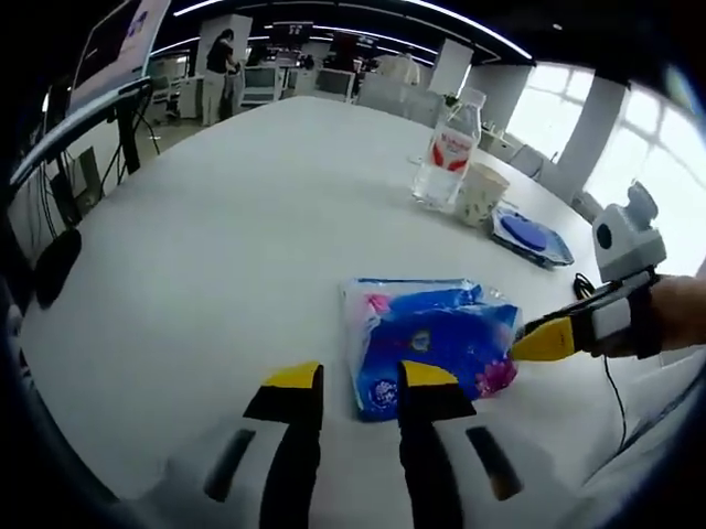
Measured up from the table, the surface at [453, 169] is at 69 mm.
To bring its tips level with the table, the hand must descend 24 mm.
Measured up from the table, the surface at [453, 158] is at 83 mm.
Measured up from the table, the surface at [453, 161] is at 79 mm.
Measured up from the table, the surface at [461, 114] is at 138 mm.
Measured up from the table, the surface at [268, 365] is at 0 mm.
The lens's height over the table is 146 mm.
